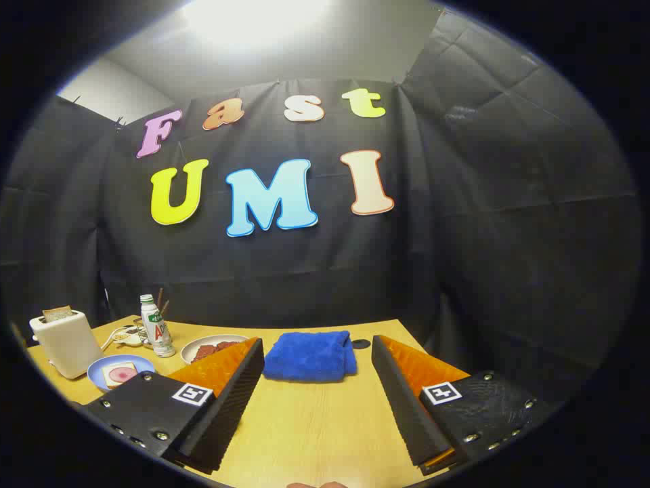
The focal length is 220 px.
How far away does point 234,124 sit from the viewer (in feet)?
2.722

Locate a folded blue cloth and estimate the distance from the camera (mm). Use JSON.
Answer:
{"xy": [310, 356], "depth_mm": 389}

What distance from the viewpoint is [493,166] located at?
553 mm

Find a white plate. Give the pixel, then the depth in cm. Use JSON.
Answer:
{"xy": [208, 347], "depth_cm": 47.6}

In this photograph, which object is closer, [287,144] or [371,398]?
[371,398]

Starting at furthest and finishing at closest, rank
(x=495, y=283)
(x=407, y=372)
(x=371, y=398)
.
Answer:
(x=495, y=283) > (x=371, y=398) > (x=407, y=372)

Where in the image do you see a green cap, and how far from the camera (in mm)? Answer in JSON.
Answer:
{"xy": [146, 298], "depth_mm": 414}

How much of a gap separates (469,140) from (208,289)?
3.931 ft

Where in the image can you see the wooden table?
(309,420)

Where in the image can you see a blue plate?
(96, 371)

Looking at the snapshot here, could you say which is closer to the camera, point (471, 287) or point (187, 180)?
point (471, 287)

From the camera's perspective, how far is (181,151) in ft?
2.666

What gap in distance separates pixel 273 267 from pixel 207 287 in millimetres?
285

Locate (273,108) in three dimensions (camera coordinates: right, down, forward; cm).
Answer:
(-23.5, -73.7, 83.9)

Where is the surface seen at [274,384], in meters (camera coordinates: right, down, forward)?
(-0.100, 0.321, 0.351)

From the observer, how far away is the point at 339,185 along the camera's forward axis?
2.652ft

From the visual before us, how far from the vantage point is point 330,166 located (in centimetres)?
81.6

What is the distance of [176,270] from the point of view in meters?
0.751

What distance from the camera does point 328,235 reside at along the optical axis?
790 millimetres

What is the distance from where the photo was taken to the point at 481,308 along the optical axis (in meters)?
0.598

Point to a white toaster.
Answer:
(66,342)

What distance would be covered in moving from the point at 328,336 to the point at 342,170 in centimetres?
67.1

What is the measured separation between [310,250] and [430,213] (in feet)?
1.615
